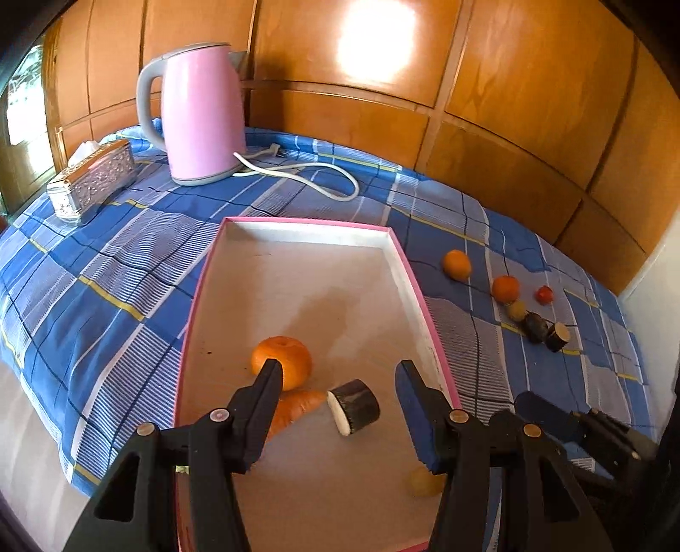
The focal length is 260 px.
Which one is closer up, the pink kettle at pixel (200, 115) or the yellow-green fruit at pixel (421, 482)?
yellow-green fruit
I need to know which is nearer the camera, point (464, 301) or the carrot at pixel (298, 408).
carrot at pixel (298, 408)
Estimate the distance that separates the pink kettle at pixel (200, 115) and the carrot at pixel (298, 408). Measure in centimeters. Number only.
40.0
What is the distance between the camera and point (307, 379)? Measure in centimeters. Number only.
17.0
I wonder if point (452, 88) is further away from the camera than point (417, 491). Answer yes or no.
yes
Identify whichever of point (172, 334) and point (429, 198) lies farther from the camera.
point (429, 198)
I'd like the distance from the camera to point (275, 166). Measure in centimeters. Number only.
40.4
